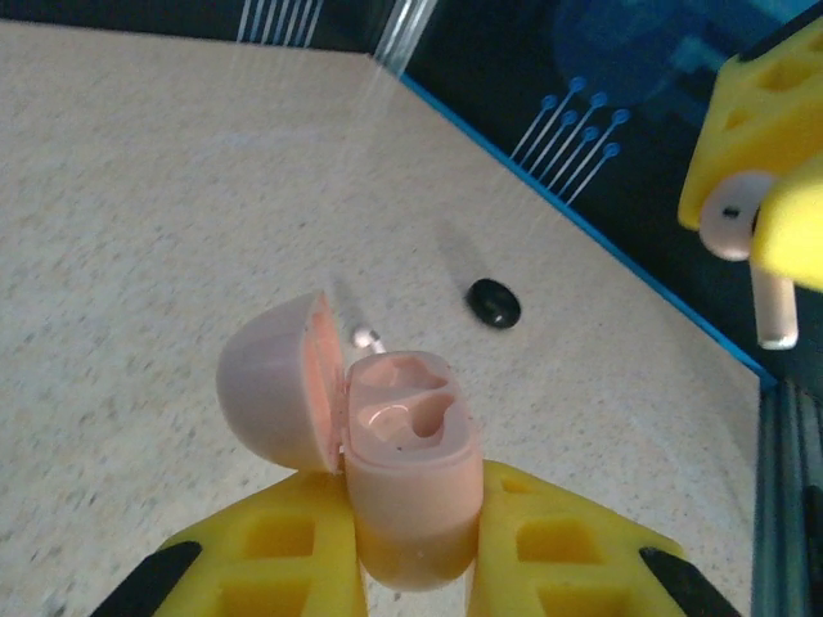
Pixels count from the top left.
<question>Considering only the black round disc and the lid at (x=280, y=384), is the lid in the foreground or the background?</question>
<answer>the foreground</answer>
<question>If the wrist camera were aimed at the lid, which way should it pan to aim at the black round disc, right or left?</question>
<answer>right</answer>
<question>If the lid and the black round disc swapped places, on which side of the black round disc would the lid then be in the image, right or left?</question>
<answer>right</answer>
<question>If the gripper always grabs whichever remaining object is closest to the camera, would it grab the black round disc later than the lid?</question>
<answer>yes</answer>
